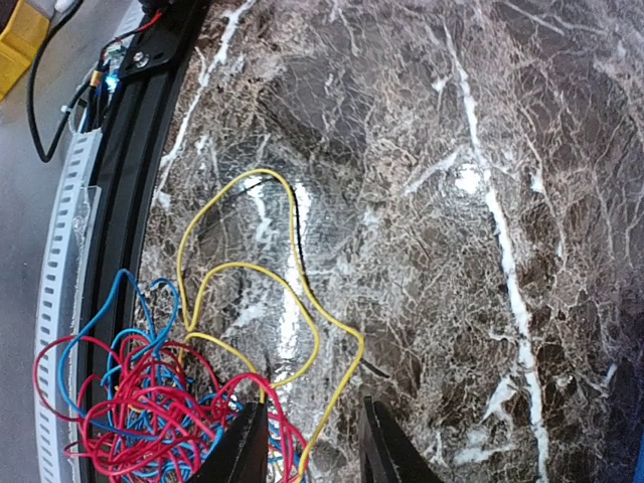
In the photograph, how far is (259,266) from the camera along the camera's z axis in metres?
0.169

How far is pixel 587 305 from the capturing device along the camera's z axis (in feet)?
0.384

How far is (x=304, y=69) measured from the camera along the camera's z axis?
188 mm

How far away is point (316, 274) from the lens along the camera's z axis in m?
0.159

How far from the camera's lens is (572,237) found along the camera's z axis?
0.125 meters

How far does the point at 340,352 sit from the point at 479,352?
6.1 cm

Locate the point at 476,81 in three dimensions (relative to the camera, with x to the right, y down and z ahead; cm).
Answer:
(8.6, -8.5, 15.3)

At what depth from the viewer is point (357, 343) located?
0.481 ft

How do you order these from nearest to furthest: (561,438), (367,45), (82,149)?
(561,438), (367,45), (82,149)

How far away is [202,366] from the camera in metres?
0.168

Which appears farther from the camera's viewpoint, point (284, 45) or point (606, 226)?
point (284, 45)

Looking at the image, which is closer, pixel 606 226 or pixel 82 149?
pixel 606 226

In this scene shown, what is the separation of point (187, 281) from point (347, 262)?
8.9 cm

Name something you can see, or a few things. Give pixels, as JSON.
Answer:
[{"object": "red-blue mass", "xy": [131, 403]}]

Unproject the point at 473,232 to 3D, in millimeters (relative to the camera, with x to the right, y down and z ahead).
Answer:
(71, -4, 141)

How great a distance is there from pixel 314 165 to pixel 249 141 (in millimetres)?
44

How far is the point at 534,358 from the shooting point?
0.121 meters

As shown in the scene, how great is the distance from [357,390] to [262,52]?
0.676 ft
